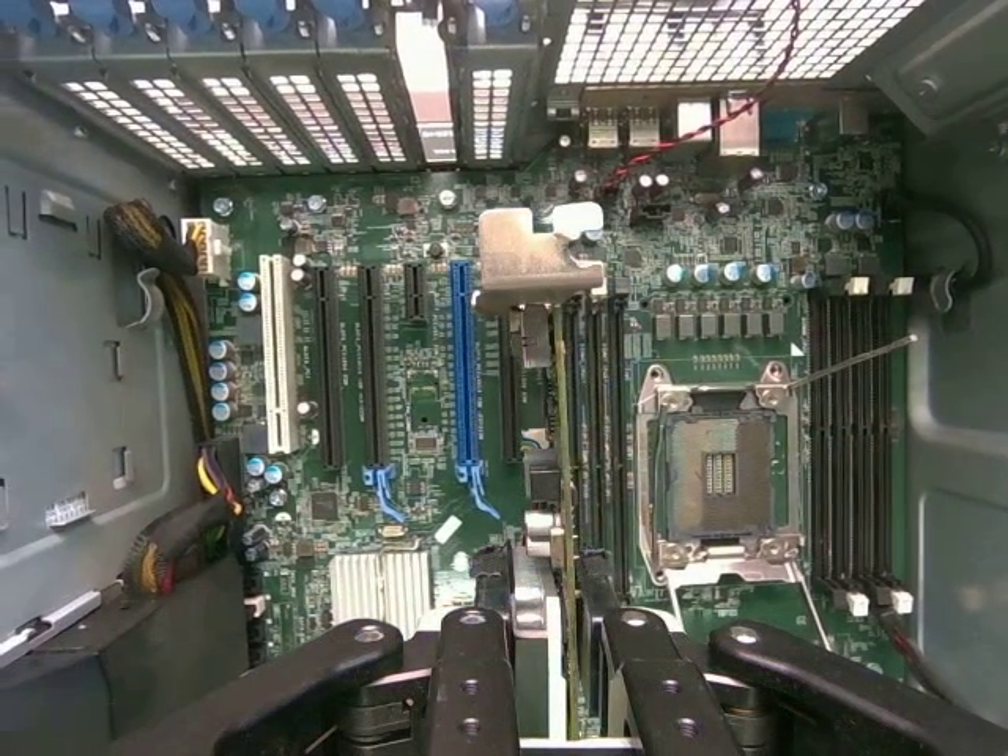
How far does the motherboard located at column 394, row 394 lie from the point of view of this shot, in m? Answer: 0.282
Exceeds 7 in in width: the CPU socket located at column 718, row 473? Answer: nope
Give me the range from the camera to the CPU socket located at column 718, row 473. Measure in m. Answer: 0.286
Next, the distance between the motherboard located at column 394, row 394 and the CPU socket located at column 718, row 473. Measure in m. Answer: 0.154
